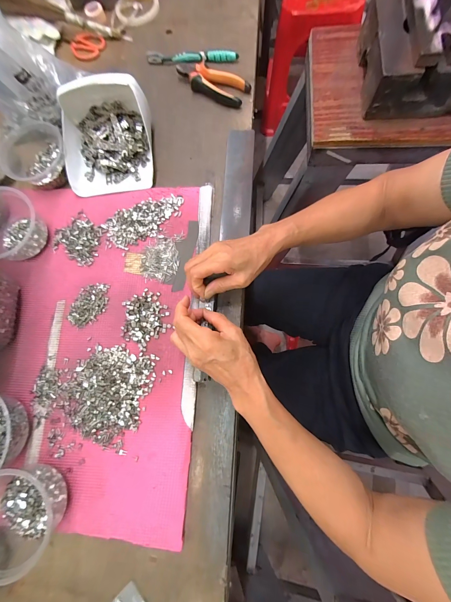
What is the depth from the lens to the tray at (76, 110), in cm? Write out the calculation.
Opposite edges: (104, 73), (104, 195)
Actual size parallel to the image plane ≈ 21.1 cm
Apparent size = 195 − 73 = 122 px
Focal length ≈ 250 px
Distance = focal length × actual size / apparent size = 250 × 21.1 / 122 = 43.2 cm
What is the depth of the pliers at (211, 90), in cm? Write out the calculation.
Opposite edges: (176, 70), (241, 100)
Actual size parallel to the image plane ≈ 14.1 cm
Apparent size = √((241 − 176)² + (100 − 70)²) = 72 px
Distance = focal length × actual size / apparent size = 250 × 14.1 / 72 = 49.0 cm
